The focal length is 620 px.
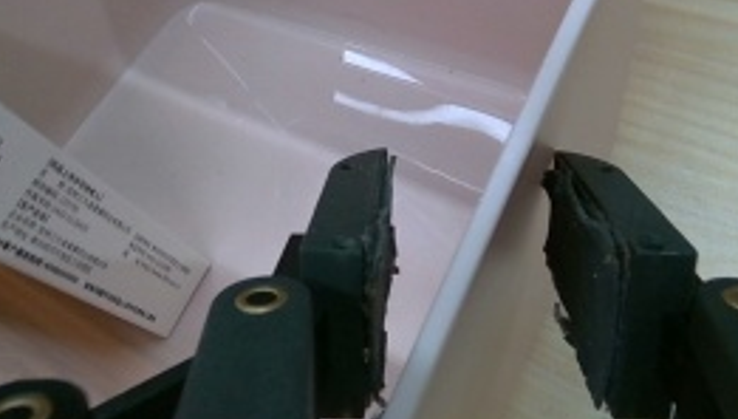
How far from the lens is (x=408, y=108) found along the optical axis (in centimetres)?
23.0

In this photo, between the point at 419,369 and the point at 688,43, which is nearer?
the point at 419,369

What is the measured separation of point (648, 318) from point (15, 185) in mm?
128

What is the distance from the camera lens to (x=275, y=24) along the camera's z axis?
26.5cm

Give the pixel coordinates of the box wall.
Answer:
[569,80]

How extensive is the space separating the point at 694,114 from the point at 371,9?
12.4 centimetres

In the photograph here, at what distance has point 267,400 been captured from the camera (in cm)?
5.7

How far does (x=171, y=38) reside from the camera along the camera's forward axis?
277mm

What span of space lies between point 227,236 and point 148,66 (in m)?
0.10

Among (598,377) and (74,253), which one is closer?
(598,377)

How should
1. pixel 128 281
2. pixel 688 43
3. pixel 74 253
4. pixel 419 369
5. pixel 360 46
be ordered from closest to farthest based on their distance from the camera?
pixel 419 369 < pixel 74 253 < pixel 128 281 < pixel 688 43 < pixel 360 46

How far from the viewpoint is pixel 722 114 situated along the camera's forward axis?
0.659ft

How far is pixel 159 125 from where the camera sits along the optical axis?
0.26 m

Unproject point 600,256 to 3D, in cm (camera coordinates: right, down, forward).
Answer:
(2.9, 0.6, 7.6)

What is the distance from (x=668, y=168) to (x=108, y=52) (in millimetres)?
225

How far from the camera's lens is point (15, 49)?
0.757 ft

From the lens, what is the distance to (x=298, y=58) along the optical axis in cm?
25.4

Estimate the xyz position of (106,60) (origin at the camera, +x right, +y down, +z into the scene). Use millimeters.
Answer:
(-110, -63, 264)
